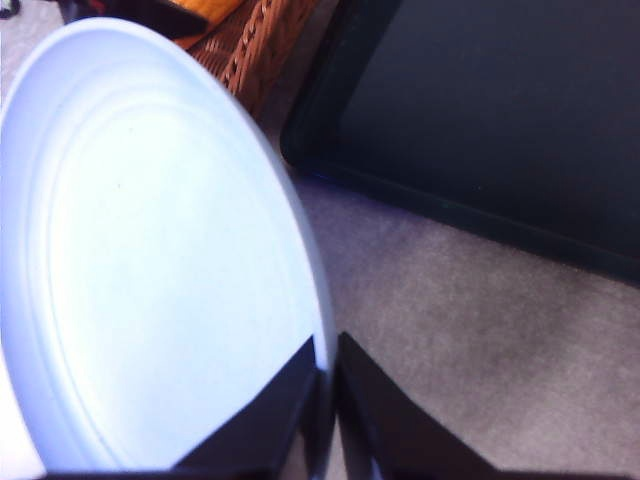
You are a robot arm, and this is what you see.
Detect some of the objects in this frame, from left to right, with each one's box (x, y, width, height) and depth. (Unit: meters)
1. brown wicker basket: [188, 0, 128, 117]; 0.269 m
2. black tray: [281, 0, 359, 283]; 0.247 m

